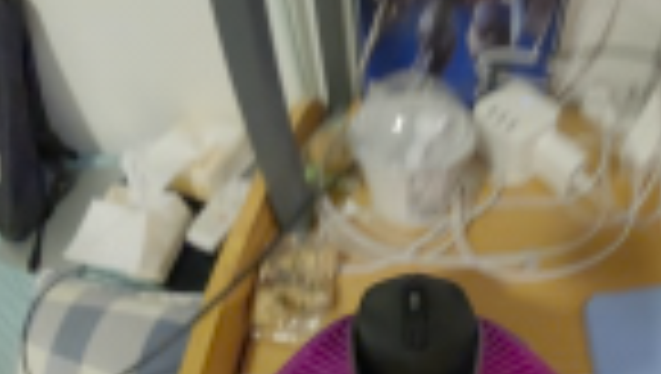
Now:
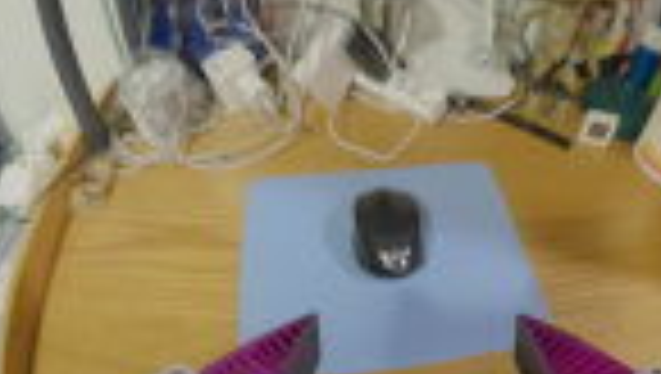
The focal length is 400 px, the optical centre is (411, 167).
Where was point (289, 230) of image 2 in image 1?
[653, 369]
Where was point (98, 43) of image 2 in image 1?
hidden
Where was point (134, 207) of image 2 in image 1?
hidden
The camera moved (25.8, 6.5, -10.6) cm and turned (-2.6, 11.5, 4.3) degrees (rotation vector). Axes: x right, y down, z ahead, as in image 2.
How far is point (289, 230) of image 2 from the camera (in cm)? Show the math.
Same point in image 1: (653, 369)
Lens distortion: too large to triangulate
Depth ≈ 37.0 cm
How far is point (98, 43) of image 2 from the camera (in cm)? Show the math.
Same point in image 1: hidden, so can't triangulate
Depth ≈ 46.4 cm
